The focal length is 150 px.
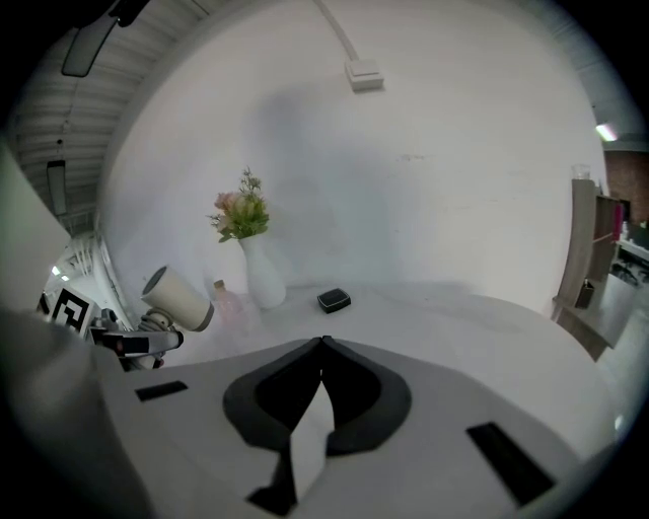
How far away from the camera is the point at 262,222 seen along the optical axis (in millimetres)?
347

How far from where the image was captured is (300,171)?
38.3 centimetres

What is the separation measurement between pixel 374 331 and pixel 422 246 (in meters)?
0.282

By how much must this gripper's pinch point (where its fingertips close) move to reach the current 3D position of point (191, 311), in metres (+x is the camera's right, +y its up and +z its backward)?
(-0.204, -0.026, -0.087)

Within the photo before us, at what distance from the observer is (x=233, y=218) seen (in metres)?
0.295

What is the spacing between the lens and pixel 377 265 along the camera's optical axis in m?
0.423

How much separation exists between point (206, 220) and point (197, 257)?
0.621ft

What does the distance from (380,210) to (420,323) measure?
0.286 meters

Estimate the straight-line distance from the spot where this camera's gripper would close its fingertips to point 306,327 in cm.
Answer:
21.4

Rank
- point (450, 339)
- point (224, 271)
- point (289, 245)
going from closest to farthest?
point (450, 339) → point (289, 245) → point (224, 271)

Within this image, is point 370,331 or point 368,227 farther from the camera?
point 368,227

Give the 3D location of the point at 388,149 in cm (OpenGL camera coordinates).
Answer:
(16.9, 29.1, -32.4)

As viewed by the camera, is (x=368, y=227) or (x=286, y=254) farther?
(x=286, y=254)

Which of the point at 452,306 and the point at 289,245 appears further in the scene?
the point at 289,245

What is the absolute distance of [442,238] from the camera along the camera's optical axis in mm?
364

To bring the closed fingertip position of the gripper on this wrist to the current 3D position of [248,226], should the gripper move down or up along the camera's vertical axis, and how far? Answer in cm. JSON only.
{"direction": "up", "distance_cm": 13.5}

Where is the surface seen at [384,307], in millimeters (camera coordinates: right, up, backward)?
(132, -97, -308)

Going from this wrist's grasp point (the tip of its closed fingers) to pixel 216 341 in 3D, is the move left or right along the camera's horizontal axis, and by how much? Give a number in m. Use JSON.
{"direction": "left", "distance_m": 0.252}

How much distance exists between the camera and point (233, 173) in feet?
1.355

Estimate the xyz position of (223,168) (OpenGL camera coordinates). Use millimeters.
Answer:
(-333, 313, -412)

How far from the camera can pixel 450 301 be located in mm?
262

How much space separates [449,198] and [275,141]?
0.513 metres

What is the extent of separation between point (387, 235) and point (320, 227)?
0.186 metres

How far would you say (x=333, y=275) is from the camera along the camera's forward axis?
0.461 m

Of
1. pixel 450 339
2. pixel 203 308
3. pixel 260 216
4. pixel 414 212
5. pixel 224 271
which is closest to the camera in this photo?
pixel 450 339

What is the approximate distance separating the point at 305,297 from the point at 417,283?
325 millimetres

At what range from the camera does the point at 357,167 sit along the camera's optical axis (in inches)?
13.97
